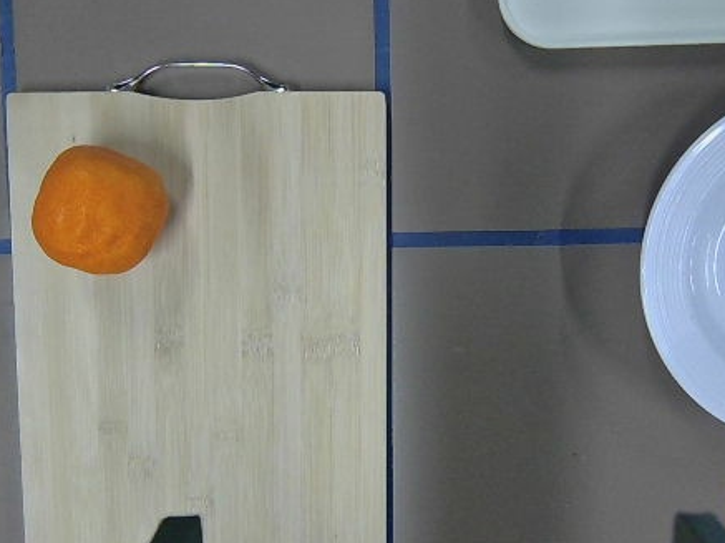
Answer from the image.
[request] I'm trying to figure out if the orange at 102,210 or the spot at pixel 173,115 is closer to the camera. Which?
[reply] orange at 102,210
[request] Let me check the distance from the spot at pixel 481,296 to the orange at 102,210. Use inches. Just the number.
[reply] 10
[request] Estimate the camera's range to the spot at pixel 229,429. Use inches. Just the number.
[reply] 20
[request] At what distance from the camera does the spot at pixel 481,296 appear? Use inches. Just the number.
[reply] 20
